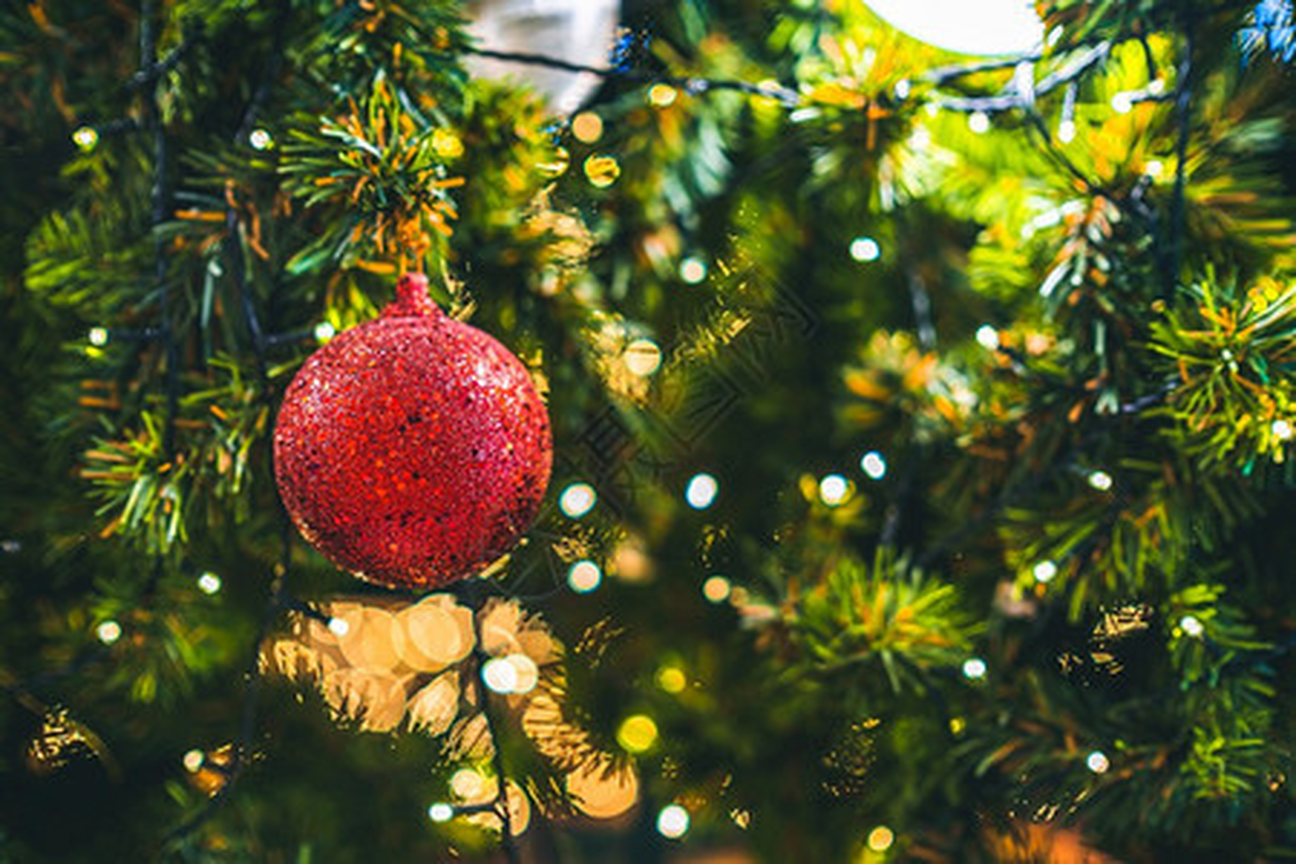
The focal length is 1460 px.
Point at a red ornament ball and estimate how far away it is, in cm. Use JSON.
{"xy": [413, 447], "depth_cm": 41.7}
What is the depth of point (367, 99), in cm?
45.8
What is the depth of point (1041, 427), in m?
0.512
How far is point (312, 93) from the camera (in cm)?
48.5
